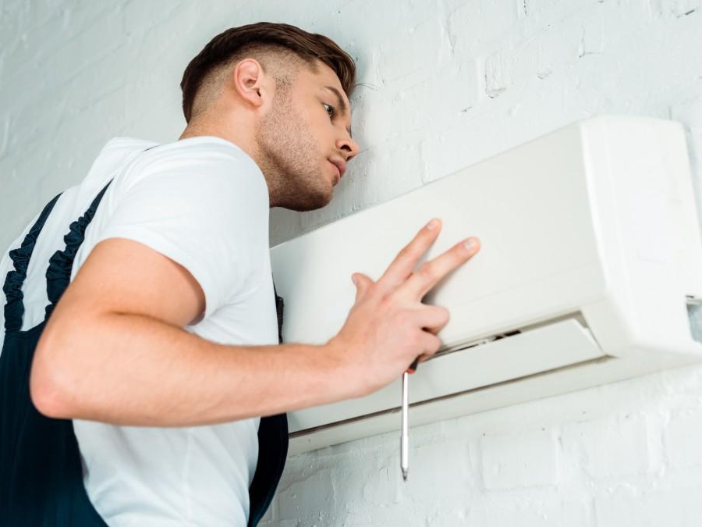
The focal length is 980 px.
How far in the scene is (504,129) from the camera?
1343 millimetres

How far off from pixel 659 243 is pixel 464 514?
0.44 meters

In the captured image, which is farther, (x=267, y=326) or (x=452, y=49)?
(x=452, y=49)

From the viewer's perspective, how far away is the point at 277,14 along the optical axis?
175cm

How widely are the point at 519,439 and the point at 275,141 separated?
0.53m

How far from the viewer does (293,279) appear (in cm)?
129

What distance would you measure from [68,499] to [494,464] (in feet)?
1.70

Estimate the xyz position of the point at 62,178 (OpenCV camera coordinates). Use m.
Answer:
(-0.61, -0.18, 2.05)

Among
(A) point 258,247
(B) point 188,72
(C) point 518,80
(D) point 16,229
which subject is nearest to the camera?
(A) point 258,247

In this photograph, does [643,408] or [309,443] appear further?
[309,443]

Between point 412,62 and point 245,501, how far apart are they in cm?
72

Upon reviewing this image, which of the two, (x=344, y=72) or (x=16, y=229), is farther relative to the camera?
(x=16, y=229)

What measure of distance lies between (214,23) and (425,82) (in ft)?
1.86

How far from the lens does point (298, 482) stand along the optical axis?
4.82ft

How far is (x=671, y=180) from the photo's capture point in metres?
1.09

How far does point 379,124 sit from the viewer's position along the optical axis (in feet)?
4.98

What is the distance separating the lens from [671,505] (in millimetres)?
1057

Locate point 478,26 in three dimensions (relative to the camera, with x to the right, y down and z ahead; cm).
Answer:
(18, -34, 142)

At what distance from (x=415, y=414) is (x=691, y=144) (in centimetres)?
47

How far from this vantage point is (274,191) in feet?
4.67

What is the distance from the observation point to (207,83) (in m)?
1.50

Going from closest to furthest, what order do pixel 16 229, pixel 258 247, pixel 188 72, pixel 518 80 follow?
pixel 258 247 < pixel 518 80 < pixel 188 72 < pixel 16 229

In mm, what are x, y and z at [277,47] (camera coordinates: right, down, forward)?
(-113, -330, 1496)
